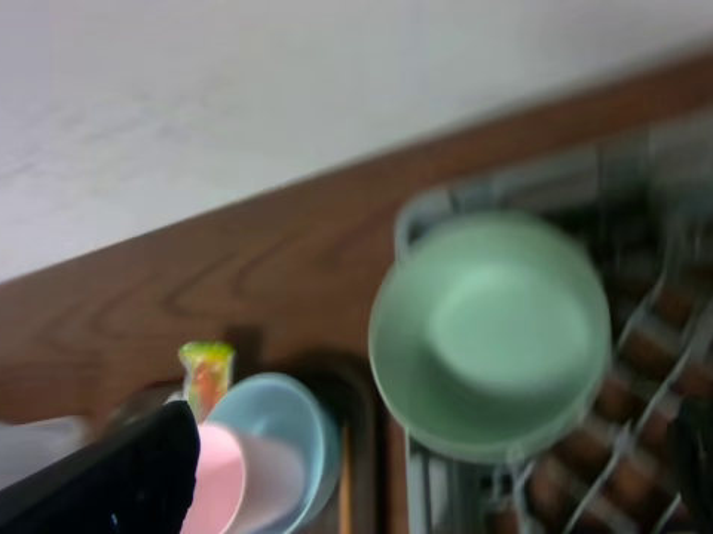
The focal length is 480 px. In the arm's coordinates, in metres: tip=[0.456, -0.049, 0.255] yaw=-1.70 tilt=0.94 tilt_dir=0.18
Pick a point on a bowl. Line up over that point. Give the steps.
Bowl: pixel (490, 319)
Spot straight below the gripper: (578, 480)
Offset right in the image ≈ -0.030 m
Offset up in the image ≈ 0.084 m
Image right, in the arm's axes = (cos(yaw), sin(yaw)) = (cos(-1.70), sin(-1.70)) = (-0.129, -0.992)
Image up, in the arm's axes = (-sin(yaw), cos(yaw)) = (0.992, -0.129)
Move = offset right × image right + offset up × image up = -0.030 × (-0.129, -0.992) + 0.084 × (0.992, -0.129) = (0.087, 0.019) m
New position = tip + move = (0.456, -0.049) + (0.087, 0.019) = (0.543, -0.030) m
Distance to move = √(0.087² + 0.019²) = 0.089 m
Lined up before moving (within 0.02 m)? 0.089 ≥ 0.02, so no
